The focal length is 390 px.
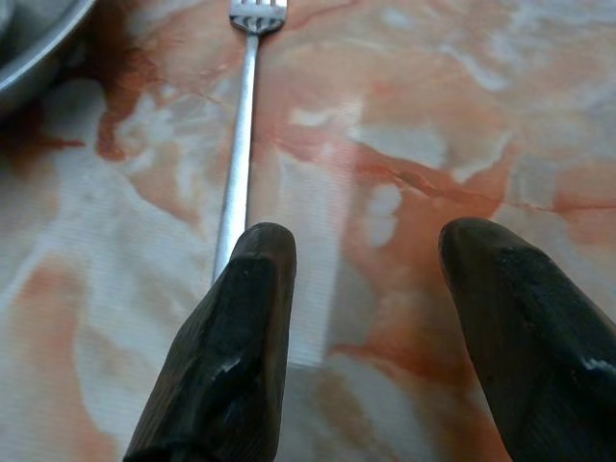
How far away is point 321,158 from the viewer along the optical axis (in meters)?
0.135

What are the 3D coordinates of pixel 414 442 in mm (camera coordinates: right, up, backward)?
(26, -53, -97)

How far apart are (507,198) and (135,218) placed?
122 mm

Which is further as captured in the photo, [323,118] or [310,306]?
[323,118]

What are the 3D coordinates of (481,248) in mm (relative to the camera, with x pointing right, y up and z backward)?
(35, -5, -79)

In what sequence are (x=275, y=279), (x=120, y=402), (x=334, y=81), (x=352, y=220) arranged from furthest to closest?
(x=334, y=81) → (x=352, y=220) → (x=120, y=402) → (x=275, y=279)

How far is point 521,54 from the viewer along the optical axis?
0.552ft

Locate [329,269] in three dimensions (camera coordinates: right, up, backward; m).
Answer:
(0.006, -0.013, -0.117)

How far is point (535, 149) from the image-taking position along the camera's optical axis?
14.3 centimetres

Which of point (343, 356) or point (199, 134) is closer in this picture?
point (343, 356)

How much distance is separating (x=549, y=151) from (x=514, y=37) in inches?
2.50

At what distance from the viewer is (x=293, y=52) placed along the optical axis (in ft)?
0.515

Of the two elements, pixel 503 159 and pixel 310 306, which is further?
pixel 503 159

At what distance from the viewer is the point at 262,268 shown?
0.070 metres

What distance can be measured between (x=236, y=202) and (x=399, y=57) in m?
0.094

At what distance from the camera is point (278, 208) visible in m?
0.126

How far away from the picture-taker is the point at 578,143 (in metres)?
0.147

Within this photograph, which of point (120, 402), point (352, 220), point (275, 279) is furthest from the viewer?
point (352, 220)

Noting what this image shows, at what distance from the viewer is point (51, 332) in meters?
0.105

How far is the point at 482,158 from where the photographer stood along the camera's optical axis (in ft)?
0.460

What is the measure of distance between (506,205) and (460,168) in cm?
2.0

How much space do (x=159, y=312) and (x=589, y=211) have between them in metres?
0.142

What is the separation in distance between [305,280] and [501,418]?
60mm
